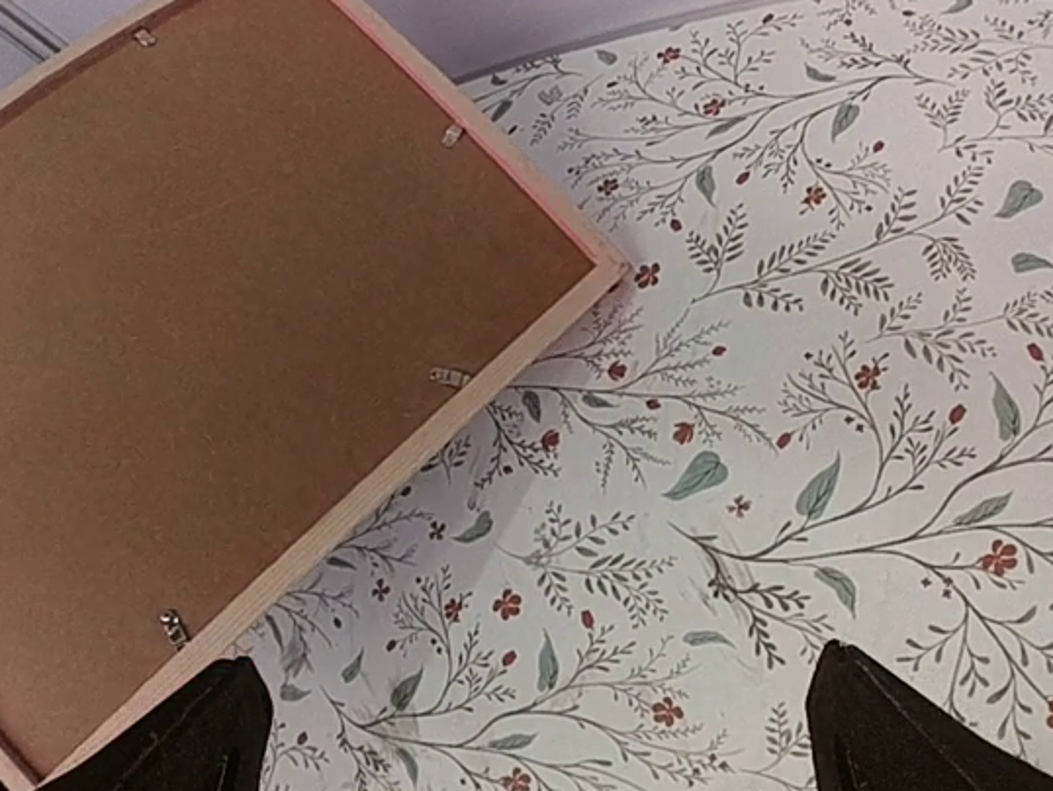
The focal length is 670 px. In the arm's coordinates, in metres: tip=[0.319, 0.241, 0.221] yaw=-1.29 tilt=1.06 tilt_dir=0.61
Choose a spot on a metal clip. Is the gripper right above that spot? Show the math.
Metal clip: at (173, 619)
Spot straight below the gripper: (784, 688)
Error right in the picture ≈ -0.230 m
Error up in the picture ≈ 0.030 m
Picture right, in the arm's axes = (cos(yaw), sin(yaw)) = (cos(-1.29), sin(-1.29)) = (0.277, -0.961)
Picture up, in the arm's axes = (-sin(yaw), cos(yaw)) = (0.961, 0.277)
Move = error right × picture right + error up × picture up = -0.230 × (0.277, -0.961) + 0.030 × (0.961, 0.277) = (-0.035, 0.229) m
Target = tip + move = (0.319, 0.241) + (-0.035, 0.229) = (0.284, 0.470) m
Length of the move = √((-0.035)² + 0.229²) = 0.232 m
Lined up (within 0.02 m)? 0.232 ≥ 0.02, so no
